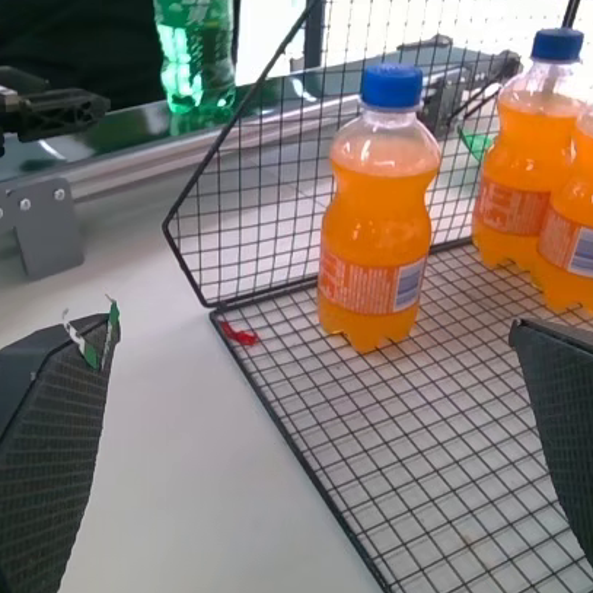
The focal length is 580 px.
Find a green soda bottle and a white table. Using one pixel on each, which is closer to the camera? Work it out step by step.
Green soda bottle: pixel (194, 29), depth ≈ 45.8 cm
White table: pixel (172, 532), depth ≈ 24.6 cm
Compare the depths: 24.6 < 45.8
Closer: white table
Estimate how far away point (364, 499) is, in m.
0.260
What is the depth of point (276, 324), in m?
0.360
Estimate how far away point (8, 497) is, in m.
0.061
